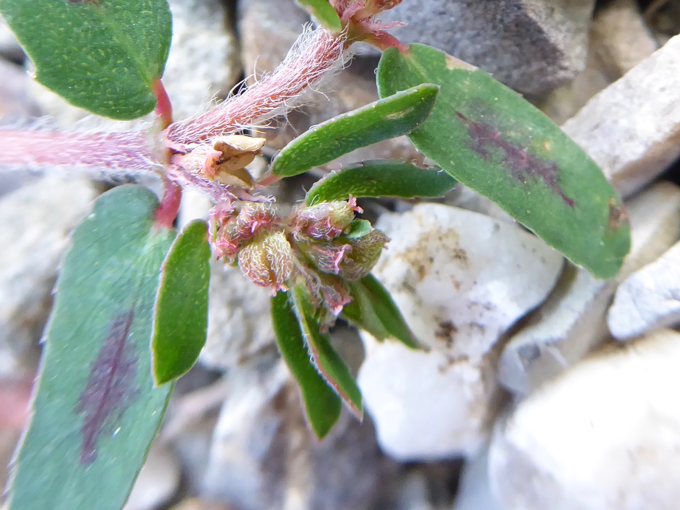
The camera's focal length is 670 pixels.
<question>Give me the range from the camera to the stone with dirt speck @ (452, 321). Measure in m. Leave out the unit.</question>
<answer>0.034</answer>
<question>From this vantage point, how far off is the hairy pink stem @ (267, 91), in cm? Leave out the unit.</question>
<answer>2.6</answer>
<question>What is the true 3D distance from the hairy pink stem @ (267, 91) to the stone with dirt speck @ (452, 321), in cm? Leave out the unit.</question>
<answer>1.7</answer>
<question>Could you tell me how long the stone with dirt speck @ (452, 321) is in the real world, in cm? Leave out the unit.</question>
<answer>1.3</answer>
